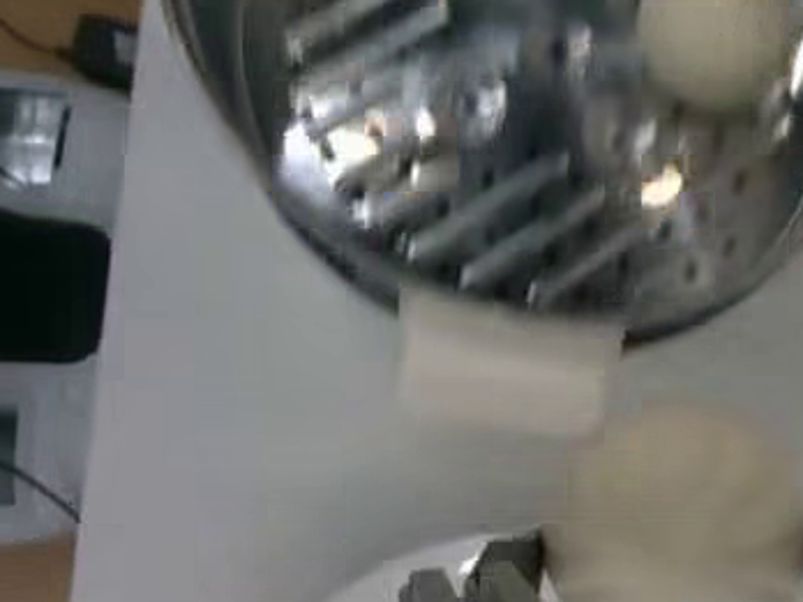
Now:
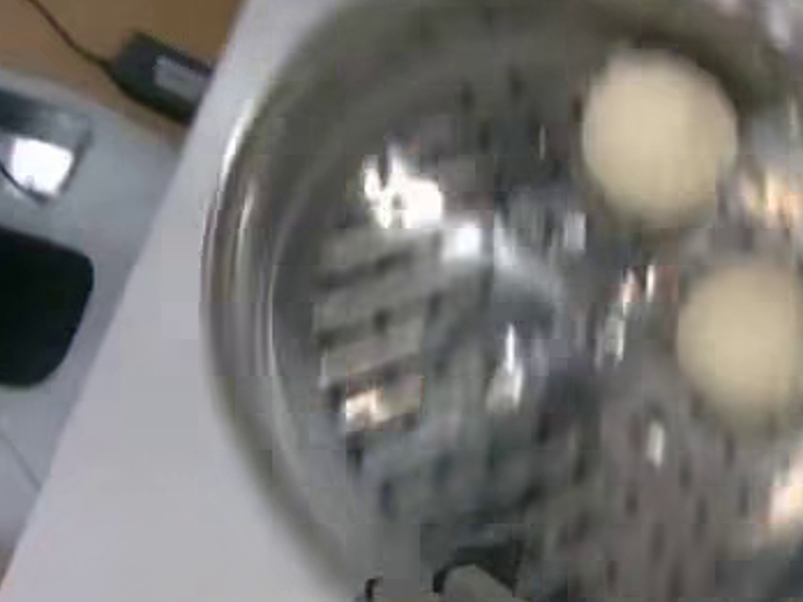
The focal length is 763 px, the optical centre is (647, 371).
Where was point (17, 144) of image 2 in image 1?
[4, 138]
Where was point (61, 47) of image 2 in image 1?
[19, 48]
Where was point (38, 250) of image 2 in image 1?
[51, 227]
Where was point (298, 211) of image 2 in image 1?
out of view
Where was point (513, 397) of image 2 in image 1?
[496, 124]
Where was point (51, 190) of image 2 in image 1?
[48, 173]
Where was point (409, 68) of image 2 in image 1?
out of view
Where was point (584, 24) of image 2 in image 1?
out of view
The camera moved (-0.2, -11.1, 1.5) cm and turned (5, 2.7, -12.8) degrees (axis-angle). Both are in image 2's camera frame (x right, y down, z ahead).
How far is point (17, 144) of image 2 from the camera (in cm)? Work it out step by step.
Same point in image 1: (4, 138)
Lens distortion: too large to triangulate
Depth by eye ≈ 94.0 cm
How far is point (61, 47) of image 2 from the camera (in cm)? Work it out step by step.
Same point in image 1: (19, 48)
Lens distortion: too large to triangulate
Depth by eye ≈ 114.9 cm
